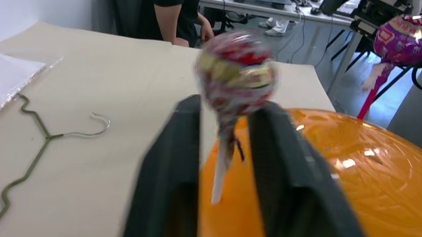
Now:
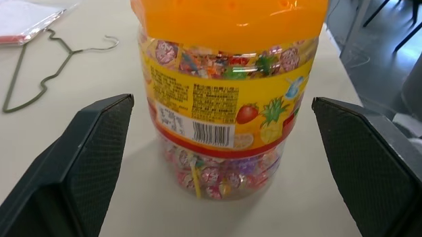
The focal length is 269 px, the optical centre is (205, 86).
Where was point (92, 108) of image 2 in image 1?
on the gripper
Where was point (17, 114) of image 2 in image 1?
out of view
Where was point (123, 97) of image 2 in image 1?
on the gripper
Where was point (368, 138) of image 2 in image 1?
on the gripper
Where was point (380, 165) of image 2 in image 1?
on the gripper
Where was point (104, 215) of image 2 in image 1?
on the gripper
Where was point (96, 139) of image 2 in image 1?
on the gripper
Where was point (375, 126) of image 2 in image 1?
on the gripper
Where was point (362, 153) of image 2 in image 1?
on the gripper
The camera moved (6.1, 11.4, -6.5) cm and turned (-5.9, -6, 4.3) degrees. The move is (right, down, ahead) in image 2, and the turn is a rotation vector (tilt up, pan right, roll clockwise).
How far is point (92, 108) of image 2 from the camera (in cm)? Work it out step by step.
Match in image 1: it moves with the camera, so can't triangulate
Depth ≈ 7.8 cm
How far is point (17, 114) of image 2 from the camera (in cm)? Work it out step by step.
Match in image 1: out of view, so can't triangulate
Depth ≈ 35.6 cm
